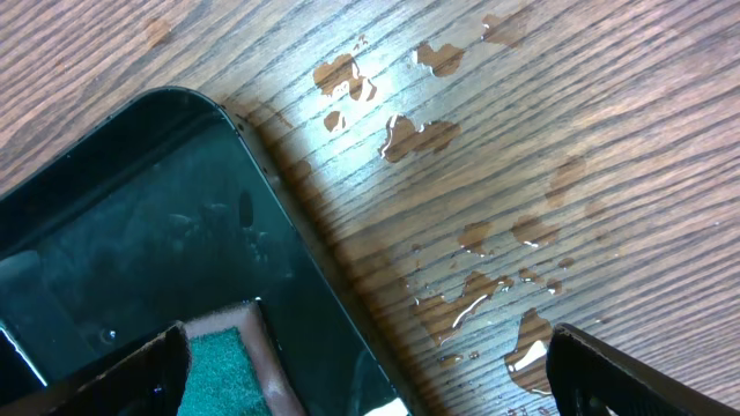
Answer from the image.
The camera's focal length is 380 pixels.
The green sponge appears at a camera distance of 16.2 centimeters.
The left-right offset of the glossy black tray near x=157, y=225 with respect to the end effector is 10.0 centimeters to the left.
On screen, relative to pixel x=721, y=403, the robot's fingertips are higher.
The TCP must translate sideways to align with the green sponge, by 6.3 centimeters to the left.
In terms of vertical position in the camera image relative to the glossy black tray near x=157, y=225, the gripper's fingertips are further down.
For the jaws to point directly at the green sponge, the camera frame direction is down.
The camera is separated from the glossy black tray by 17.8 centimeters.
